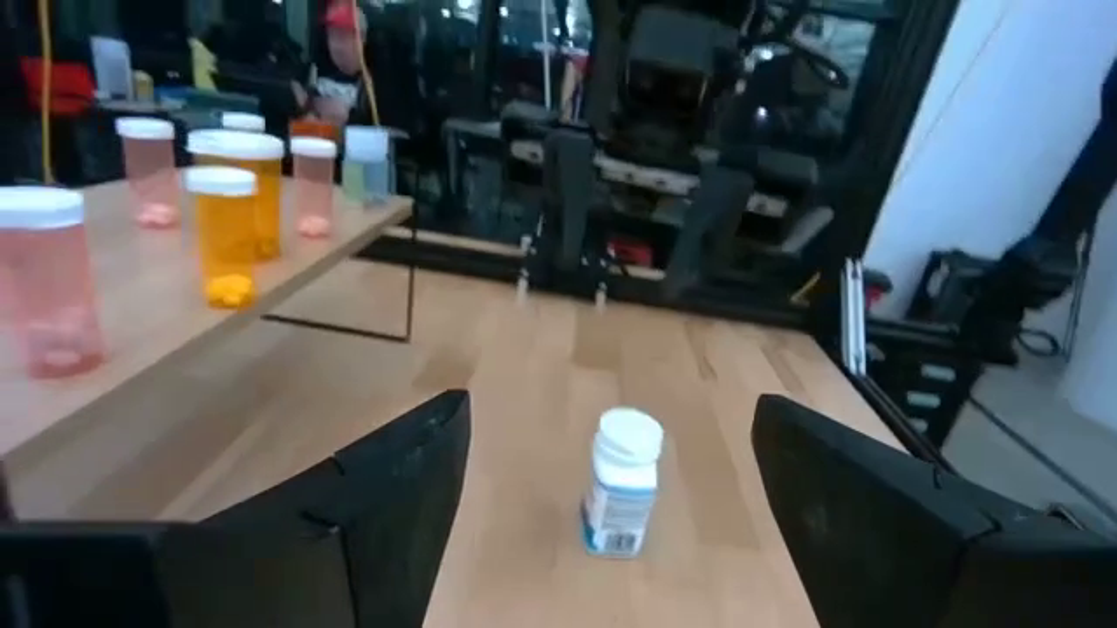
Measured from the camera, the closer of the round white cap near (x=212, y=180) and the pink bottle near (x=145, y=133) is the round white cap.
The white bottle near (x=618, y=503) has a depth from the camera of 33.8 cm.
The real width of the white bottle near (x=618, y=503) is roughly 3.7 cm.
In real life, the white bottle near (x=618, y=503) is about 9.1 cm long.
